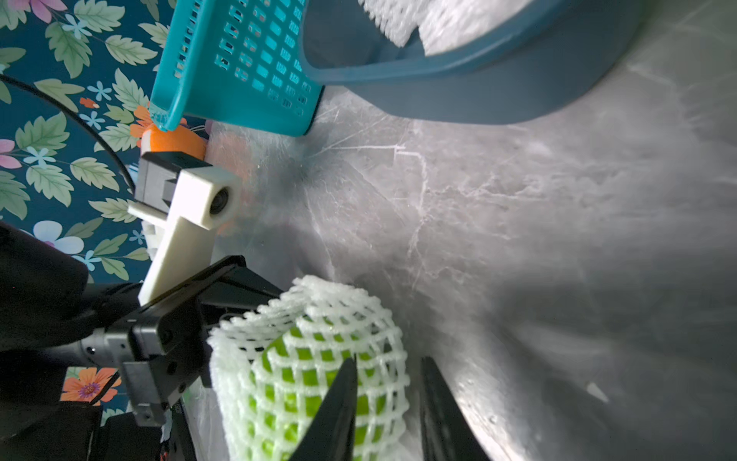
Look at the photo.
You point straight at the blue basket near (231, 77) after moving 11.1 cm left and 9.4 cm up.
